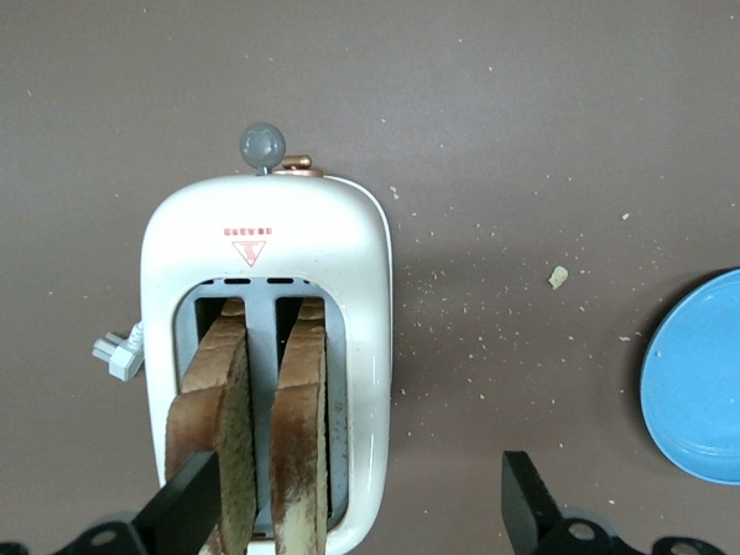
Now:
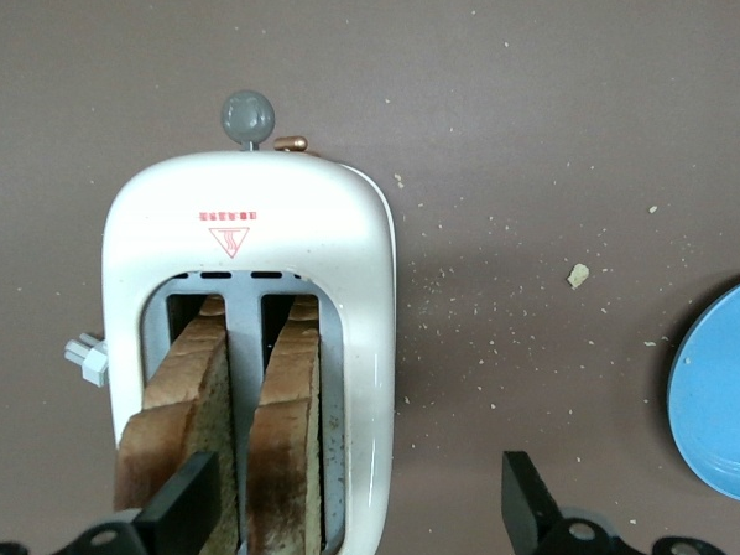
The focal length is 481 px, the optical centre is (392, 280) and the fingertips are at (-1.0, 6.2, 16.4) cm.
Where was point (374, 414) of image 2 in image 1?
[372, 399]
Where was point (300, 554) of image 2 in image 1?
[312, 506]
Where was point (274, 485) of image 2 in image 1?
[292, 450]
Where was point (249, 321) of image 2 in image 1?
[265, 320]
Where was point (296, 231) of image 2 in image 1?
[305, 243]
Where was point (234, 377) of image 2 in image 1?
[253, 368]
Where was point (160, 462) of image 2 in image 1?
[199, 433]
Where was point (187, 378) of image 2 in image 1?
[217, 367]
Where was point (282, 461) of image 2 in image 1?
[297, 431]
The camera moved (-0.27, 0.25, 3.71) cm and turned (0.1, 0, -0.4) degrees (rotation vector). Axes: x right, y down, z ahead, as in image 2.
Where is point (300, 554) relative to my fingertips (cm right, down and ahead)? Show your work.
In image 1: (312, 506)
Lens distortion: small
Corrected for the turn = (312, 506) rotated by (-0.1, 0, 0.4) degrees = (310, 506)
Shift in y = 506 - 554 = -48 px
Pixels from centre = 506 - 280 = 226 px
Depth = (focal length * move down - pixels from centre * move ahead) / shift = (481 * 0.25 - 226 * 3.71) / (-48) = (120.25 - 838.46) / (-48) = -718.21 / (-48) = 15.0 cm
Right of the camera = (x - centre x) * depth / focal length = (300 - 392) * 15.0 / 481 = -2.9 cm
Down from the camera = (y - centre y) * depth / focal length = (554 - 280) * 15.0 / 481 = 8.5 cm
From the fingertips = (right, down, depth) - fingertips = (-2.9, 8.5, 15.0) - (-1.0, 6.2, 16.4) = (-1.9, 2.3, -1.4) cm
Between the fingers? no
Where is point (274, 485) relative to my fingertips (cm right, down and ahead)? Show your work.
In image 1: (292, 450)
Lens distortion: small
Corrected for the turn = (292, 450) rotated by (-0.1, 0, 0.4) degrees = (291, 450)
Shift in y = 450 - 485 = -35 px
Pixels from centre = 450 - 280 = 170 px
Depth = (focal length * move down - pixels from centre * move ahead) / shift = (481 * 0.25 - 170 * 3.71) / (-35) = (120.25 - 630.7) / (-35) = -510.45 / (-35) = 14.6 cm
Right of the camera = (x - centre x) * depth / focal length = (274 - 392) * 14.6 / 481 = -3.6 cm
Down from the camera = (y - centre y) * depth / focal length = (485 - 280) * 14.6 / 481 = 6.2 cm
From the fingertips = (right, down, depth) - fingertips = (-3.6, 6.2, 14.6) - (-1.0, 6.2, 16.4) = (-2.6, 0.0, -1.8) cm
Between the fingers? maybe
